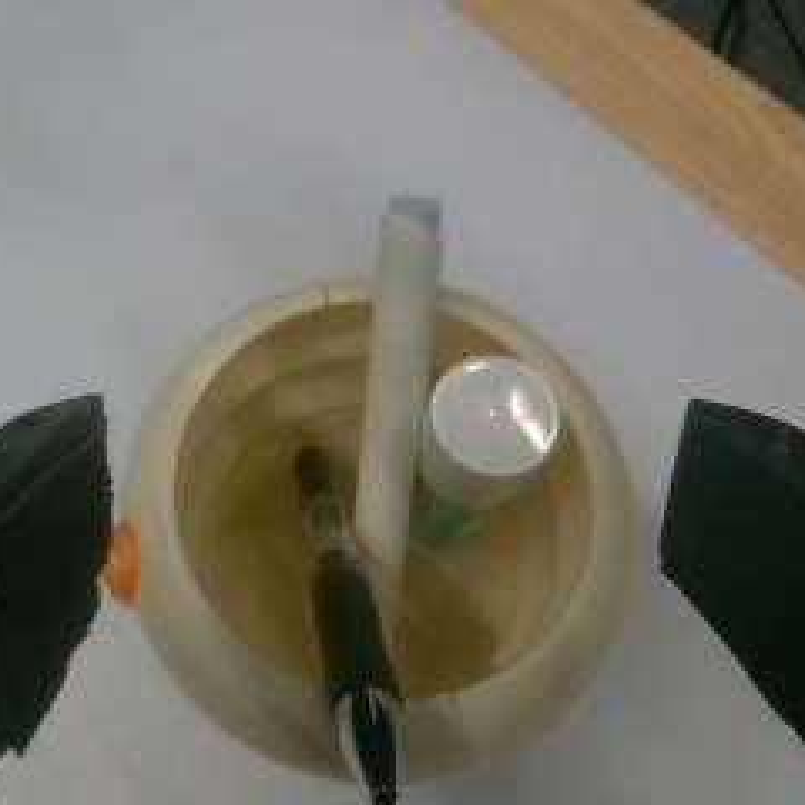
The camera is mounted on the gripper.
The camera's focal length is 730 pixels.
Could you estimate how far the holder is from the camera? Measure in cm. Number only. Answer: 12.4
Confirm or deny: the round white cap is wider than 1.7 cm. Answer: Yes.
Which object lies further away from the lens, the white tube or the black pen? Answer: white tube
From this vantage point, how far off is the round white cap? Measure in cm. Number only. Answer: 14.1
